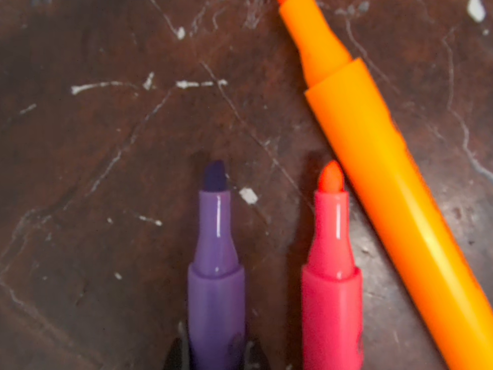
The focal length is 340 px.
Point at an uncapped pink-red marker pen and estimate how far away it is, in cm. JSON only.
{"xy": [331, 324], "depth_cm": 8.3}
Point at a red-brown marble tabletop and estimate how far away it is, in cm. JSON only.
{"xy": [2, 130], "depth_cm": 9.5}
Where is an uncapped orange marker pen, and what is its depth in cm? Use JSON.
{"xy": [410, 207], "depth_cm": 7.9}
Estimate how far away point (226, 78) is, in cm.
9.1
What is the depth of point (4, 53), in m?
0.093
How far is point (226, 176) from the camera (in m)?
0.092
